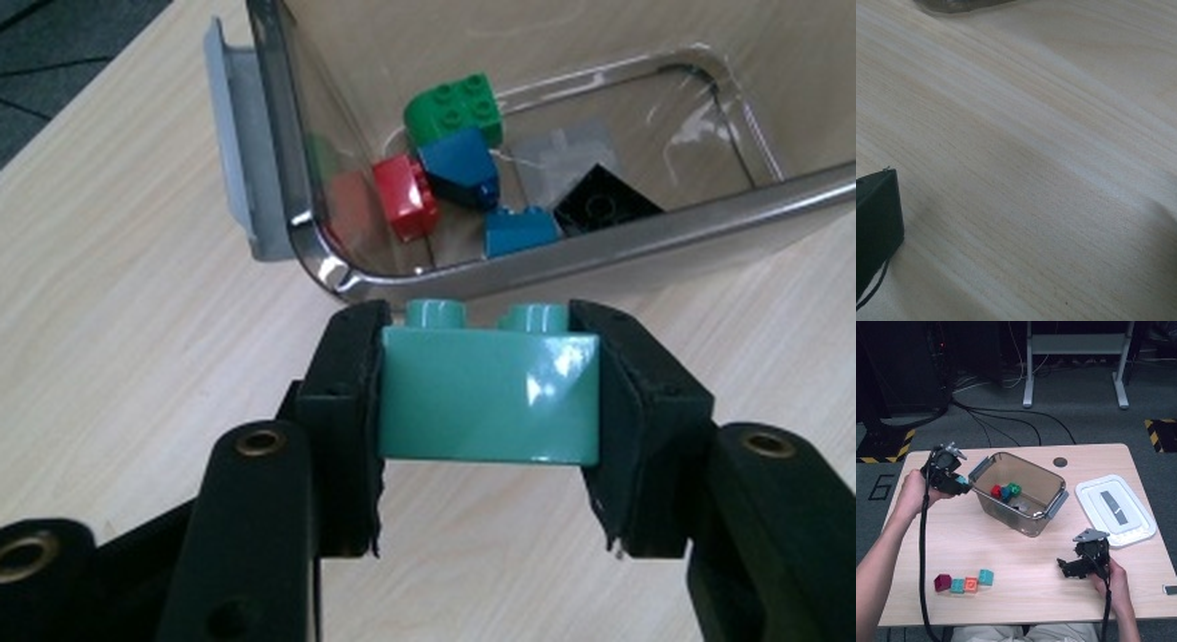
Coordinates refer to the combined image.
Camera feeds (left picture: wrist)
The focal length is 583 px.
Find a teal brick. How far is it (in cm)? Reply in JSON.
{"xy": [491, 399], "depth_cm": 9.0}
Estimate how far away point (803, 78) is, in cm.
30.4
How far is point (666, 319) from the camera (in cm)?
28.2
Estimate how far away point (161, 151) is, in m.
0.345
